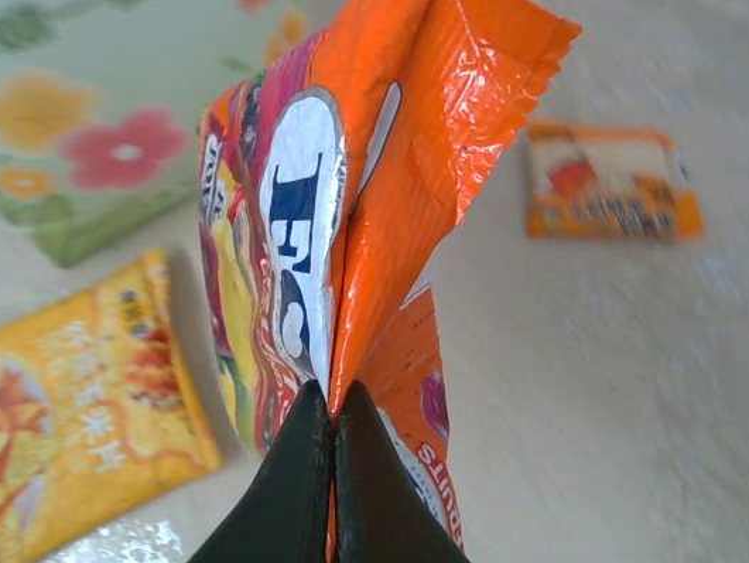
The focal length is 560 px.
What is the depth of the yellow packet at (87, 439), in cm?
32.9
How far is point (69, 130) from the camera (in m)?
0.256
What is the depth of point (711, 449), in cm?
29.2
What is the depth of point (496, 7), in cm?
7.9
